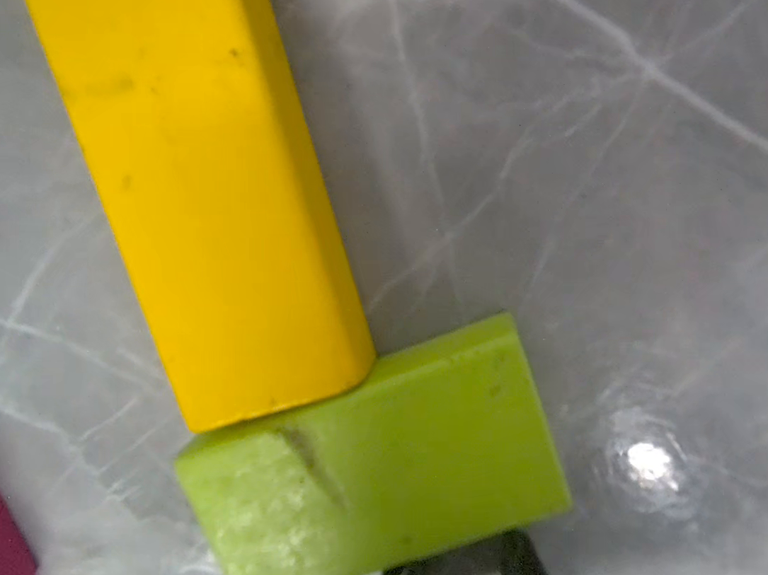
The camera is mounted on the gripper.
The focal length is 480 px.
- the green block width (real): 30 mm
- measured depth of the green block: 77 mm
- the green block length estimate: 59 mm
